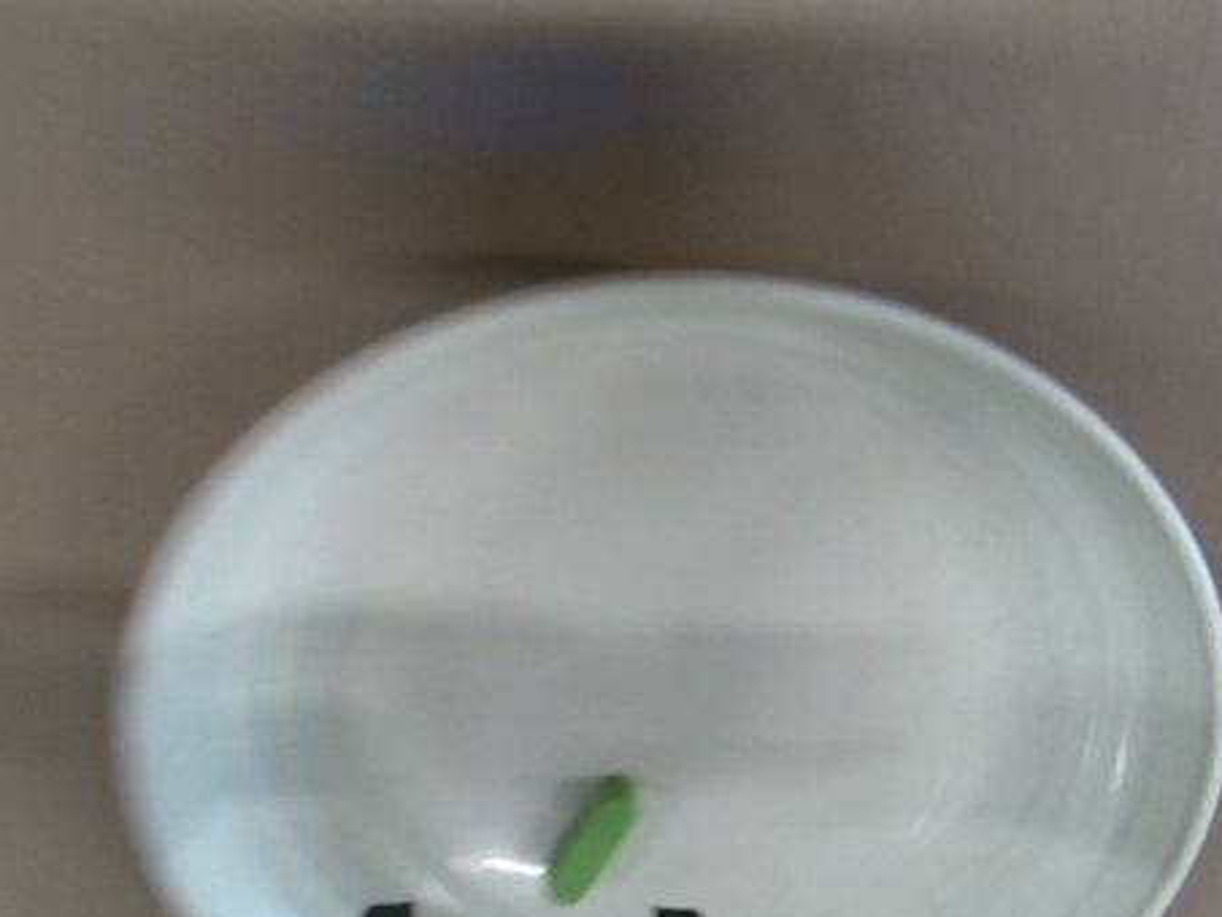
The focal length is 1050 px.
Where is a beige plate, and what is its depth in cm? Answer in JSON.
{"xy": [952, 615], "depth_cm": 19.2}
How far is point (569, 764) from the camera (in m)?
0.210
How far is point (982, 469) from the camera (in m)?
0.173
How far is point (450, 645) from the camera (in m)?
0.196
